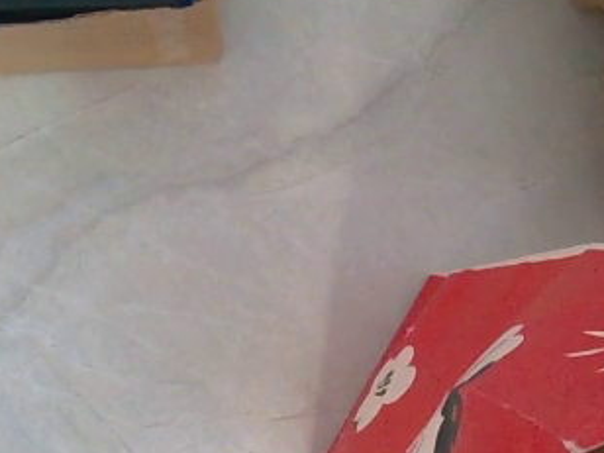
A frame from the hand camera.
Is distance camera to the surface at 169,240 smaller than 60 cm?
Yes
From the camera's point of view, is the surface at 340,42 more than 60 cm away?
No
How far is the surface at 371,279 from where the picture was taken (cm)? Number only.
34.1
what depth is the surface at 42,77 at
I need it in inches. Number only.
13.7
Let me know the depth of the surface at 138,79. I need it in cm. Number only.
35.1
